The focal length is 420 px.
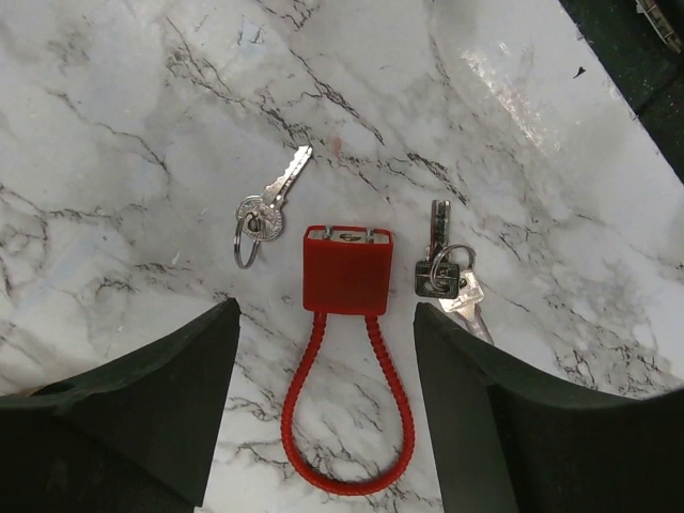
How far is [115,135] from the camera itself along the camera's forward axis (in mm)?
165

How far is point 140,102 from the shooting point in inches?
6.31

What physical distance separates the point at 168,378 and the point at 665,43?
19.3 centimetres

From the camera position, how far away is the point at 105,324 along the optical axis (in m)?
0.192

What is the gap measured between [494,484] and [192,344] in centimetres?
7.4

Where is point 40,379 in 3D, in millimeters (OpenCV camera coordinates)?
(-150, 58, 203)

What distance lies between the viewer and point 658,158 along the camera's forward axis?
0.157 meters

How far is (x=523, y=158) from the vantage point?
0.159 m

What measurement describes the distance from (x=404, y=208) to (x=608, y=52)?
0.091 meters

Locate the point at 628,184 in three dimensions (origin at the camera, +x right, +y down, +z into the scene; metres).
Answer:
(0.110, -0.030, 0.160)

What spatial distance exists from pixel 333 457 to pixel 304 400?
37 mm

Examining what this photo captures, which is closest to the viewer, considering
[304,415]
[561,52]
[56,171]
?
[561,52]

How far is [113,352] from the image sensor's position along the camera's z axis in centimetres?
19.6

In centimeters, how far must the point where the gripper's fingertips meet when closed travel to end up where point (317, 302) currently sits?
1.3

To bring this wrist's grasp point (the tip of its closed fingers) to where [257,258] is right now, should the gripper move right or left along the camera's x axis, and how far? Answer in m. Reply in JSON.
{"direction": "left", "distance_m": 0.031}

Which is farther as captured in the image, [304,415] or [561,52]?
[304,415]

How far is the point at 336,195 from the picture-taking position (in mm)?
168

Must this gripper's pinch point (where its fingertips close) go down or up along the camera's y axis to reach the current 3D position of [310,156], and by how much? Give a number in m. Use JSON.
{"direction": "up", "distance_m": 0.060}

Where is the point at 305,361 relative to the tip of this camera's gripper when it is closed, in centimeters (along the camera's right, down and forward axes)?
(-1.1, 2.5, 3.4)

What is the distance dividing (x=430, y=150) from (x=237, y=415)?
15.1 centimetres

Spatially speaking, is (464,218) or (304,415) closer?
(464,218)

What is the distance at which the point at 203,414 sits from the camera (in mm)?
101

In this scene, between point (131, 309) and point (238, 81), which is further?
point (131, 309)

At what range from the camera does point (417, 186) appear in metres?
0.165

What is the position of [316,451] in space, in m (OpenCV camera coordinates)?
(-0.014, 0.095, 0.208)

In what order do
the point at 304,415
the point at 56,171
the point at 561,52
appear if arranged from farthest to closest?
1. the point at 304,415
2. the point at 56,171
3. the point at 561,52

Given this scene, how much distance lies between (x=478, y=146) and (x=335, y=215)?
0.201 feet
